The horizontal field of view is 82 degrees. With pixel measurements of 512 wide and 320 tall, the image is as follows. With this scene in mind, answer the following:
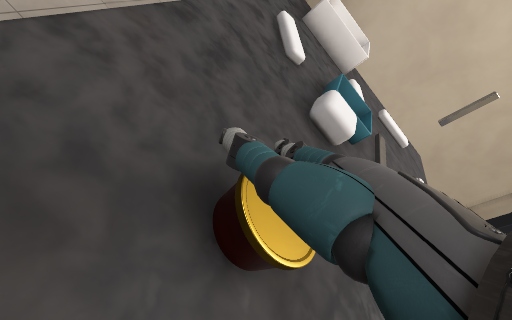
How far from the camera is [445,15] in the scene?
267.5 cm

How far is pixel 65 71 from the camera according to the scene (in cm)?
24.6

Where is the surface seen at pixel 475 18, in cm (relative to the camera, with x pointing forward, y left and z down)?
(261.5, -196.4, -126.6)

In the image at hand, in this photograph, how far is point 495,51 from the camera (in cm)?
268.6

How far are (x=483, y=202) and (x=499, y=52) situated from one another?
5.630 feet

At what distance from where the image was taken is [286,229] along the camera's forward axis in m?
0.267

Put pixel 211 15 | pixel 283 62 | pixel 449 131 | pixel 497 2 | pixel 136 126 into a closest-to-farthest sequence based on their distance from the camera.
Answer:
1. pixel 136 126
2. pixel 211 15
3. pixel 283 62
4. pixel 497 2
5. pixel 449 131

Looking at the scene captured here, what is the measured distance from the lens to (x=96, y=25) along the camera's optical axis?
29.5 centimetres

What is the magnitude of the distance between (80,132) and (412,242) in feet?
0.800

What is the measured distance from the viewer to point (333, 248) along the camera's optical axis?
7.9 cm

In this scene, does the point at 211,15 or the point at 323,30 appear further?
the point at 323,30

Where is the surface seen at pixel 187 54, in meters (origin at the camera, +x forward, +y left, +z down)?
(0.383, 0.090, -0.138)

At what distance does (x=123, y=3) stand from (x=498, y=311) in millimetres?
1917

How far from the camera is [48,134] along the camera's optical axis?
21.2 cm

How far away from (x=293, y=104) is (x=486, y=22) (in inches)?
120.80

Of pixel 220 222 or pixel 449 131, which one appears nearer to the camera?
pixel 220 222

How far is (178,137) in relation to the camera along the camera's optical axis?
0.990ft

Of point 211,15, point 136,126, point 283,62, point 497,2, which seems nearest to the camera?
point 136,126

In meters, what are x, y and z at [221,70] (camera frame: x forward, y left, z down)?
(0.424, 0.050, -0.130)

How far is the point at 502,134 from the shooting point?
3.006 metres

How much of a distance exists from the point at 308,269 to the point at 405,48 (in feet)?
10.437

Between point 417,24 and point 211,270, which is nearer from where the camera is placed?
point 211,270

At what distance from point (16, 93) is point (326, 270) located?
363mm
